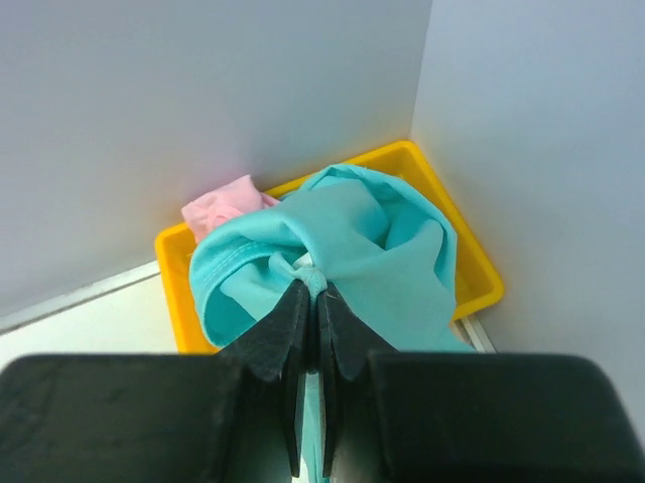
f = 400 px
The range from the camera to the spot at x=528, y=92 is 0.291 meters.
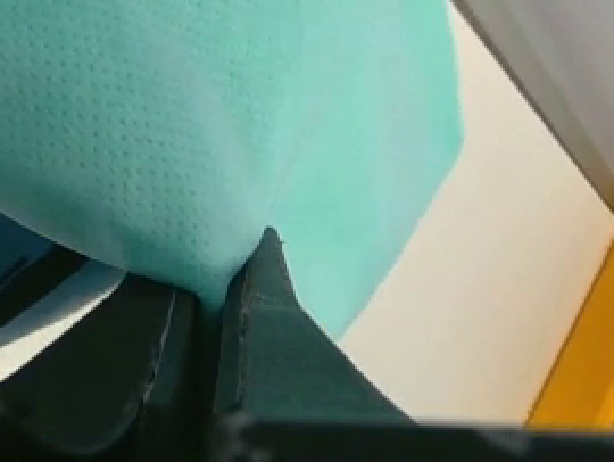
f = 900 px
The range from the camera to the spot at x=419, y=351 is 0.573 meters.
